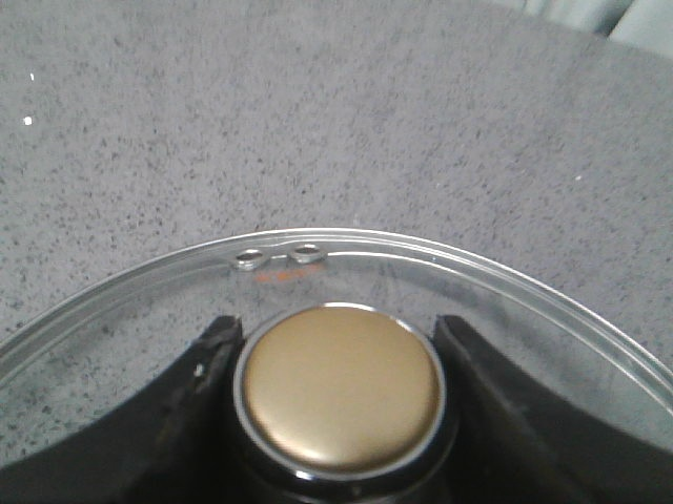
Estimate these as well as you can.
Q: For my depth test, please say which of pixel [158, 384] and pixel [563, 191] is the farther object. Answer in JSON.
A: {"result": "pixel [563, 191]"}
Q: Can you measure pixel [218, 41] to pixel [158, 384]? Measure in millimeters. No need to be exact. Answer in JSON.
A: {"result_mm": 322}
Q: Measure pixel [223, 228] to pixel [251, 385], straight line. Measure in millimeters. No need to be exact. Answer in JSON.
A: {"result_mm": 179}
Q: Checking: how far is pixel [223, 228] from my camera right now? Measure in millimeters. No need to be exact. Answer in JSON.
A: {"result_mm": 256}
